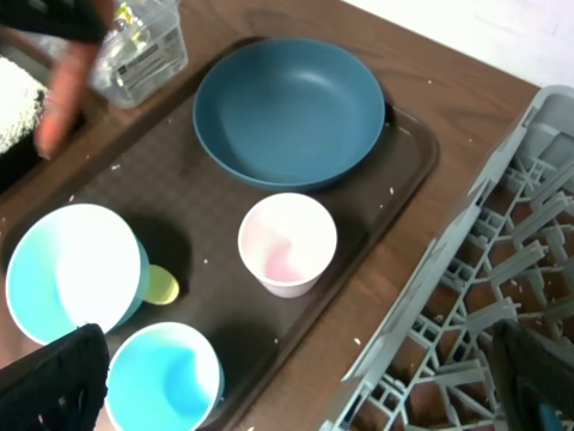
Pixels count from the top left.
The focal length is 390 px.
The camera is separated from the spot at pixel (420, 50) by 506 mm.
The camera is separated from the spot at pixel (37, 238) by 344 mm.
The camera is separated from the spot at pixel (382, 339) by 277 mm.
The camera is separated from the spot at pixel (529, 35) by 439 mm.
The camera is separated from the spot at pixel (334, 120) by 450 mm.
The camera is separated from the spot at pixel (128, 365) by 273 mm.
